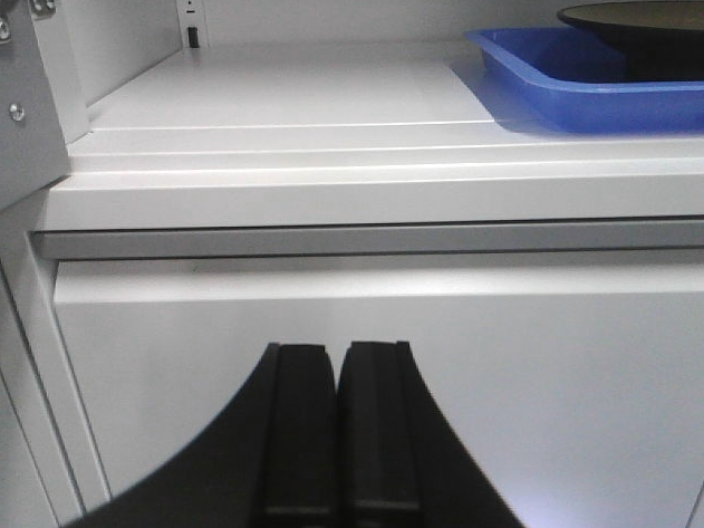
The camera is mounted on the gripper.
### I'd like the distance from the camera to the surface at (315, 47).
63.9 centimeters

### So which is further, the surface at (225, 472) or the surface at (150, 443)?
the surface at (150, 443)

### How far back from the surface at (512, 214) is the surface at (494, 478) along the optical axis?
9.8 centimeters

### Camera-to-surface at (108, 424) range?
35.6 centimeters

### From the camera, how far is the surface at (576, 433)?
36.1 centimeters

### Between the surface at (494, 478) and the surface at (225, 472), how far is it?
35.0 centimeters

